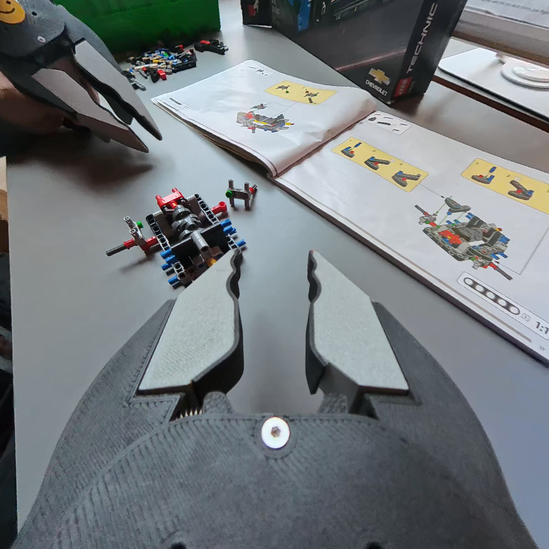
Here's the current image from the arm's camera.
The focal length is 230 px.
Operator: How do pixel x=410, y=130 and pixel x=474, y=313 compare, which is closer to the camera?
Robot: Pixel x=474, y=313.
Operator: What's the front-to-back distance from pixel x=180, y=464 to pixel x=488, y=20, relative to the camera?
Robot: Roughly 0.215 m.
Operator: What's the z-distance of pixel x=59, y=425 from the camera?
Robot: Roughly 0.145 m.
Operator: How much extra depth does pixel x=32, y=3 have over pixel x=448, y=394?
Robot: Roughly 0.150 m.
